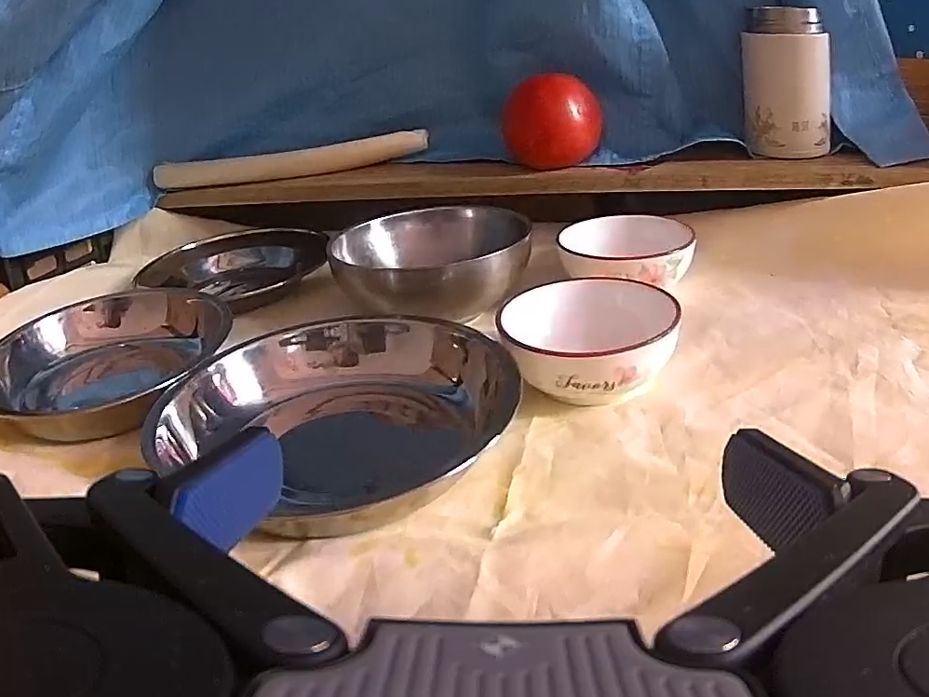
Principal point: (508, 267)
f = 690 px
Q: What is the camera-relative position of the pale roll, in centimetres, with the axes x forward, y left, z up?
A: (53.2, 17.2, 8.5)
Q: Identify the white flask and give its position relative to the camera as x, y, z in centimetres, using the axes x forward, y left, z up.
A: (44.7, -19.8, 12.9)
